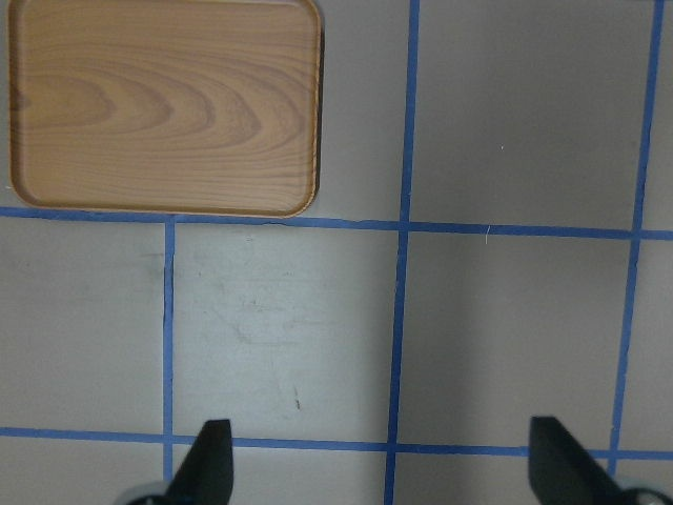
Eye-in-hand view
- Measure the sideways offset of the tray at (153, 105) from the jaws. A rough figure will do.
- Left: 8 in
- I need the approach-axis distance from the fingertips to the tray at (153, 105). A rough figure will do.
- 14 in
- Up or down, going by the wrist camera, to point the end effector at the tray at (153, 105)?
- Up
